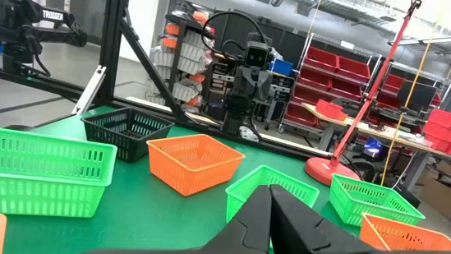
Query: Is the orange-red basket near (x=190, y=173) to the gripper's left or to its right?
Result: left
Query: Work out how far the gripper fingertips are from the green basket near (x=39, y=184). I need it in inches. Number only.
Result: 10.7
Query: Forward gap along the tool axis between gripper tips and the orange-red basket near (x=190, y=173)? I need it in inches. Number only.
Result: 10.3
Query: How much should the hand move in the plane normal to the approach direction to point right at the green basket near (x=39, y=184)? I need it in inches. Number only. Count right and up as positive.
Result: [-8.6, -2.9]
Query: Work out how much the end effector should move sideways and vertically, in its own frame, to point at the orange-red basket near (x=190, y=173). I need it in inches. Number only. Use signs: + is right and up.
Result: [-3.4, -4.6]
